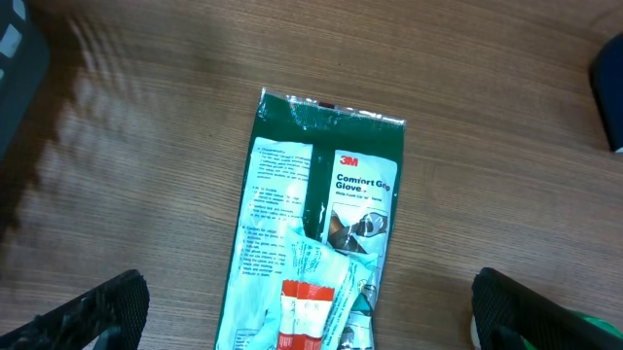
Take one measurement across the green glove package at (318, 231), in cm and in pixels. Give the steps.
Real span ≈ 12.5 cm
Endpoints: (238, 218), (386, 243)
Span in the image = √((386 − 238)² + (243 − 218)²) = 150 px
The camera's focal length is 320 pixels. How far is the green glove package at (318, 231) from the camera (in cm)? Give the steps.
Distance from the camera = focal length × real span ÷ span in the image = 320 × 12.5 ÷ 150 = 26.7 cm
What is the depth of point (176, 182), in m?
0.267
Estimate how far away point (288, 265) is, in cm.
22.7
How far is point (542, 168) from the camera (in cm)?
32.0
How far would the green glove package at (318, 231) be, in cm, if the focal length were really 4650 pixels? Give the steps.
Distance from the camera = focal length × real span ÷ span in the image = 4650 × 12.5 ÷ 150 = 387.5 cm
